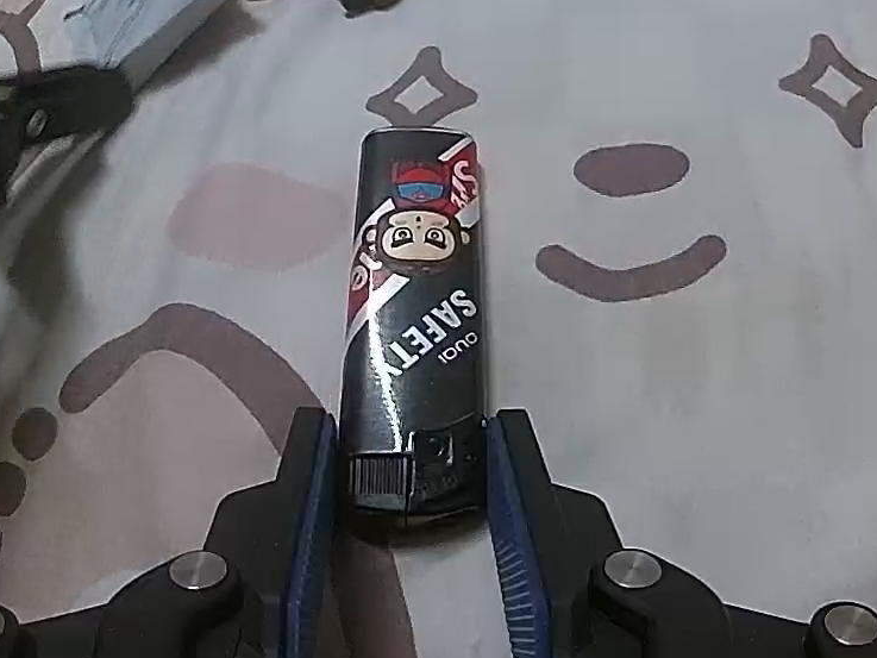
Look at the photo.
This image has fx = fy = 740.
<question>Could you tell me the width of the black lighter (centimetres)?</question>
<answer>2.4 centimetres</answer>
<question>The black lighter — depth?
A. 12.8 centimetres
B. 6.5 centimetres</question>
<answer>A</answer>
